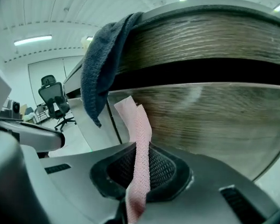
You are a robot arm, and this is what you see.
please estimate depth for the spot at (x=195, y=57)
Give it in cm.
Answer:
Close to 5.7 centimetres.
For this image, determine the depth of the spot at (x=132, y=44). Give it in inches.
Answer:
Roughly 3.2 inches.
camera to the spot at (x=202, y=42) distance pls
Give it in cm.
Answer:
4.6 centimetres, roughly.
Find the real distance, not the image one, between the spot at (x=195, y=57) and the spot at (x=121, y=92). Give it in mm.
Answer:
114 millimetres
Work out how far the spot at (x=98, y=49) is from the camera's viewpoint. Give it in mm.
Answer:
Approximately 62 millimetres.
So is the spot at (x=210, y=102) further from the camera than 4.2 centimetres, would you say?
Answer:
Yes
